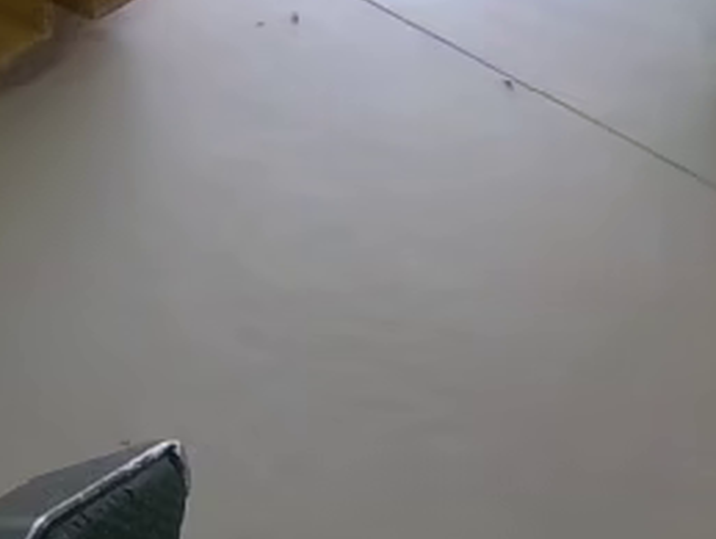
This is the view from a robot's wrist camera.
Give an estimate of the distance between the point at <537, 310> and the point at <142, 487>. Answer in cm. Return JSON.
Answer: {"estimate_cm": 16.3}
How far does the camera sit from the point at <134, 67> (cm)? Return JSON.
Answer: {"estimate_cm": 29.6}
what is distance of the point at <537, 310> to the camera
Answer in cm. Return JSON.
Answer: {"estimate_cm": 24.3}
